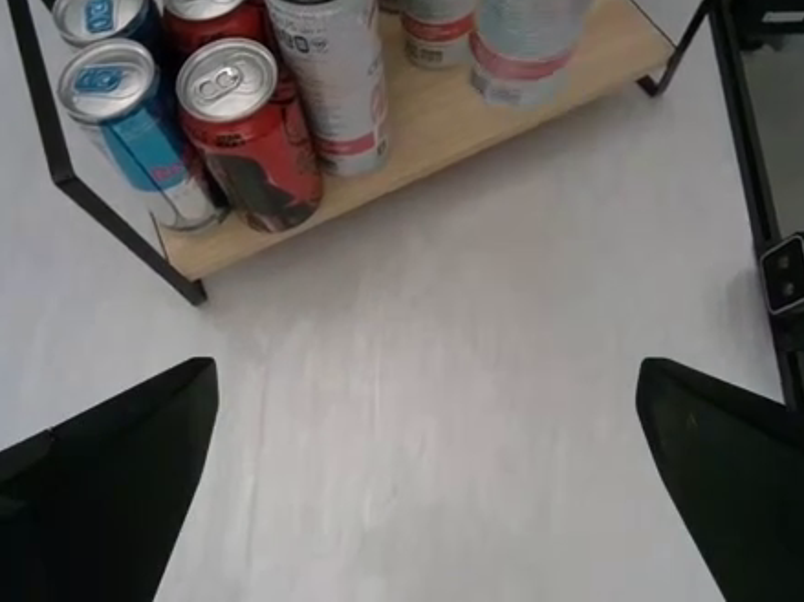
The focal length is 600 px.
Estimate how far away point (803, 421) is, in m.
0.077
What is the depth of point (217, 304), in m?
0.443
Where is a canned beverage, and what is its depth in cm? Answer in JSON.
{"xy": [116, 101], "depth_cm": 29.7}
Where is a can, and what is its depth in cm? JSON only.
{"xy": [242, 118], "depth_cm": 30.1}
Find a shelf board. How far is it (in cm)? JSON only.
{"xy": [445, 127], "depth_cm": 43.0}
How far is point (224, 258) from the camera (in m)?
0.408
